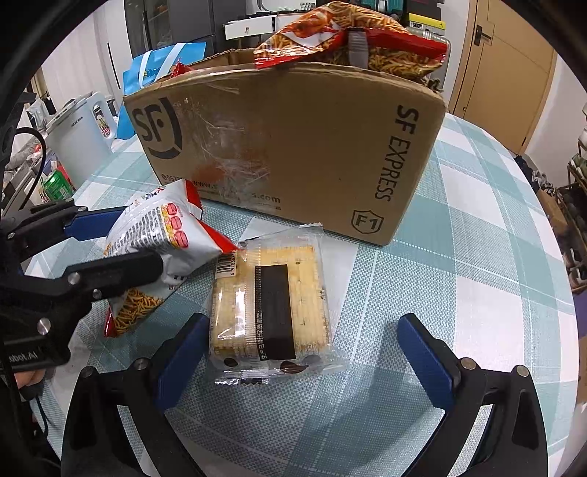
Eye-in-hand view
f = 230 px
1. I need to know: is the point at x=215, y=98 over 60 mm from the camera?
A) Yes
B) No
A
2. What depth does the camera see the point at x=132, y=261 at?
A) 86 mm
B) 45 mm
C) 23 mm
A
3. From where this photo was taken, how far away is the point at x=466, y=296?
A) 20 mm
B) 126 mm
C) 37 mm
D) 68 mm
B
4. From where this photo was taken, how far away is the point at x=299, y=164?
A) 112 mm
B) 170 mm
A
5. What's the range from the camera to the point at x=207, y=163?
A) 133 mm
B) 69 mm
A
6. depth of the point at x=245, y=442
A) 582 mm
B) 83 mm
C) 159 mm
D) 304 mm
B
